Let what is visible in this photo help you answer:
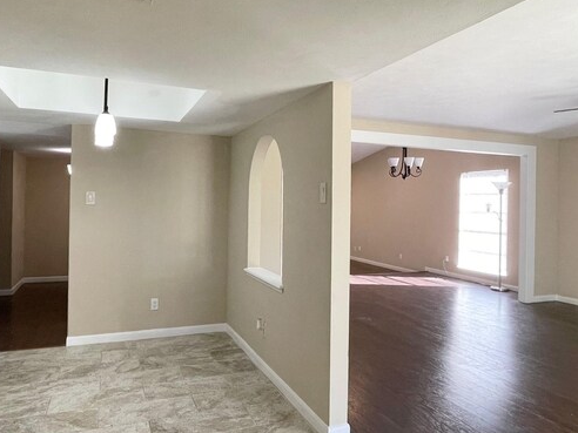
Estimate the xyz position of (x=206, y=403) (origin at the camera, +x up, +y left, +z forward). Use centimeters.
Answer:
(-128, 57, 315)

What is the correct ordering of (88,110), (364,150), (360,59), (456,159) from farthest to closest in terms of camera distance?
(364,150) → (456,159) → (88,110) → (360,59)

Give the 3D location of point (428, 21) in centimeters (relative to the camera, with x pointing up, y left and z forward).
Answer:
(77, -55, 170)

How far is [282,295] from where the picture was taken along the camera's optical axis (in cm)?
337

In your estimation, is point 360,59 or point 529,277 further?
point 529,277

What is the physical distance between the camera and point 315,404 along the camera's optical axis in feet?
9.25

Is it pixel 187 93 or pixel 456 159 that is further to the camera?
pixel 456 159

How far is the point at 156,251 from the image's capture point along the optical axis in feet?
15.5

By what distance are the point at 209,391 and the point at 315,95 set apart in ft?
7.38

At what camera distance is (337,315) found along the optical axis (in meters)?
2.65

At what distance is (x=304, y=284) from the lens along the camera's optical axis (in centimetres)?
299

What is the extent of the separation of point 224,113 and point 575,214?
5.31 m

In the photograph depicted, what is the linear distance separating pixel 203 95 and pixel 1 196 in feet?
16.3

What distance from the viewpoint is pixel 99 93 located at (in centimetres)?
399

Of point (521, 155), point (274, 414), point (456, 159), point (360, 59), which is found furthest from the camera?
point (456, 159)

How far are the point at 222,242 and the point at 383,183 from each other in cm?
659

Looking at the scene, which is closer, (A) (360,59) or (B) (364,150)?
(A) (360,59)

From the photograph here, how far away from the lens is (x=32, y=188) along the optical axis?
7791 mm

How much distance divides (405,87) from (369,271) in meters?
6.35

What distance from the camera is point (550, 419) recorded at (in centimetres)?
285

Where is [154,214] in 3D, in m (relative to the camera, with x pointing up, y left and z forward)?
(0.03, 1.40, 4.72)

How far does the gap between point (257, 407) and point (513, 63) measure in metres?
2.97

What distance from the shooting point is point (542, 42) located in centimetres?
264
